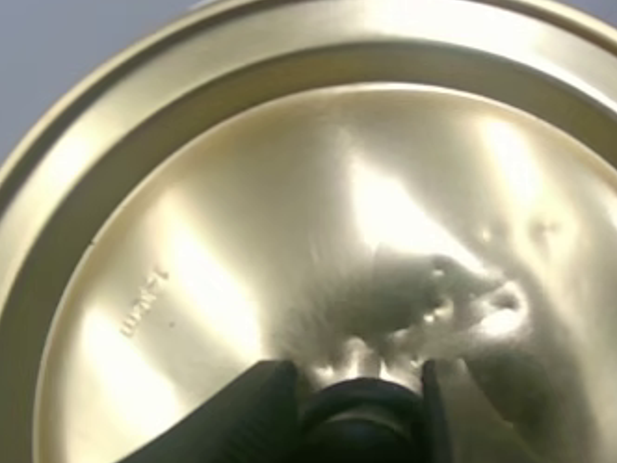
In this image, the depth of pixel (212, 212) is roughly 15.4 cm.
The vector from pixel (350, 264) to pixel (47, 376) has a length of 6.7 cm.
Along the camera's viewing axis, pixel (15, 410) is 15.8 cm out.
The camera depth at the lid @ (591, 289) is 13.8 cm.
Along the camera's viewing axis, pixel (149, 209) is 15.8 cm out.
The distance between the lens and pixel (47, 376) is 16.0 cm.
Relative to the camera, pixel (415, 218) sits at a depth of 14.6 cm.
The distance from the camera to pixel (350, 264) comes out to 14.7 cm.
